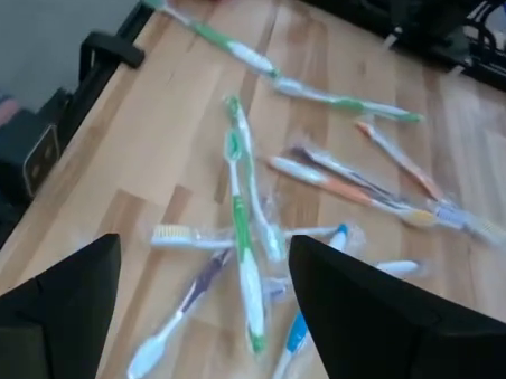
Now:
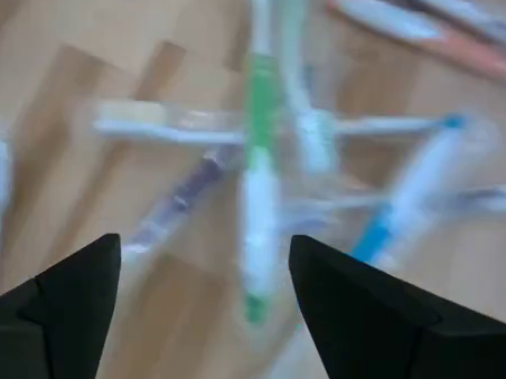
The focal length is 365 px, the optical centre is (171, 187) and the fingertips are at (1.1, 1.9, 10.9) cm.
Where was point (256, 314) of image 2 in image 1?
[257, 345]
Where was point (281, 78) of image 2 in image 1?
[250, 205]
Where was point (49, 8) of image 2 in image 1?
[107, 166]
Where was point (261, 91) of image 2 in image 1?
[239, 213]
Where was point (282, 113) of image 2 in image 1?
[252, 227]
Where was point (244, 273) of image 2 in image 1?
[248, 321]
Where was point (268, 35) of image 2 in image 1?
[237, 180]
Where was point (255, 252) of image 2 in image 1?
[252, 308]
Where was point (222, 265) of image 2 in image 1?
[228, 322]
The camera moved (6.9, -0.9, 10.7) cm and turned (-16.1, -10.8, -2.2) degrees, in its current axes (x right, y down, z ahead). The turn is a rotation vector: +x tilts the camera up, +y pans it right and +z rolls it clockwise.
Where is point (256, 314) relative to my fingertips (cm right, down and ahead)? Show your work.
Same point in image 1: (257, 345)
Lens distortion: small
With the camera's turn undone = (257, 345) rotated by (16.1, 10.8, 2.2) degrees = (320, 244)
Parallax in y = 244 − 314 = -70 px
Pixels from centre = 244 − 187 = 57 px
Depth = (focal length × move down − pixels from centre × move ahead) / parallax = (365 × (-0.9) − 57 × 10.7) / (-70) = (-328.5 − 609.9) / (-70) = -938.4 / (-70) = 13.4 cm
Right of the camera = (x − centre x) × depth / focal length = (256 − 171) × 13.4 / 365 = 3.1 cm
Down from the camera = (y − centre y) × depth / focal length = (314 − 187) × 13.4 / 365 = 4.7 cm
From the fingertips = (right, down, depth) − fingertips = (3.1, 4.7, 13.4) − (1.1, 1.9, 10.9) = (2.0, 2.8, 2.5) cm
Between the fingers? no
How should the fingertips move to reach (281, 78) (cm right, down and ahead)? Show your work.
Same point in image 1: (250, 205)
Lens distortion: small
With the camera's turn undone = (250, 205) rotated by (16.1, 10.8, 2.2) degrees = (331, 103)
Parallax in x = 331 − 281 = 50 px
Pixels from centre = 331 − 171 = 160 px
Depth = (focal length × move right − pixels from centre × move ahead) / parallax = (365 × 6.9 − 160 × 10.7) / 50 = (2518.5 − 1712) / 50 = 806.5 / 50 = 16.1 cm
Right of the camera = (x − centre x) × depth / focal length = (281 − 171) × 16.1 / 365 = 4.9 cm
Down from the camera = (y − centre y) × depth / focal length = (78 − 187) × 16.1 / 365 = -4.8 cm
From the fingertips = (right, down, depth) − fingertips = (4.9, -4.8, 16.1) − (1.1, 1.9, 10.9) = (3.8, -6.7, 5.2) cm
Between the fingers? no
